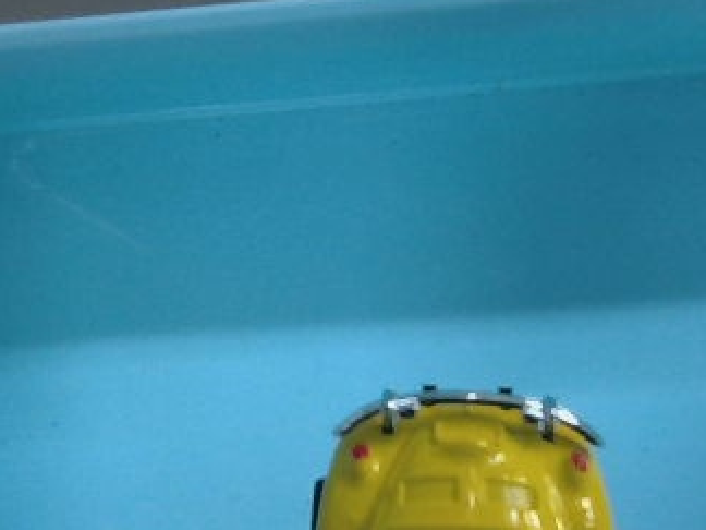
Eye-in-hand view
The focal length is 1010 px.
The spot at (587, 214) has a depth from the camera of 262 mm.
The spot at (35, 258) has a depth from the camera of 279 mm.
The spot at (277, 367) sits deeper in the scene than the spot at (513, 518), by 138 mm.
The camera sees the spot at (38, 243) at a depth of 279 mm.
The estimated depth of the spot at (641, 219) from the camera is 260 mm.
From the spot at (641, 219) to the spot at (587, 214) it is 14 mm.
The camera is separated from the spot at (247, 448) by 279 mm.
